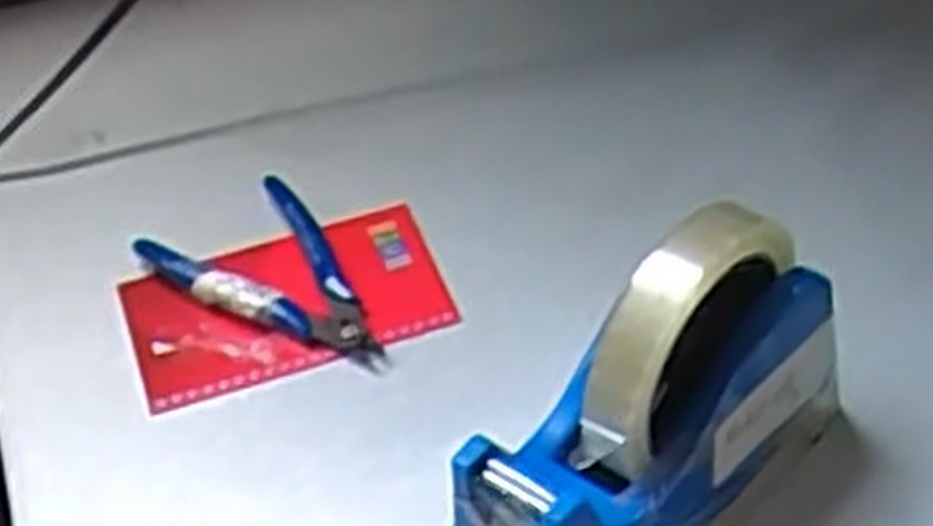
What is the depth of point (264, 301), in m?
0.583
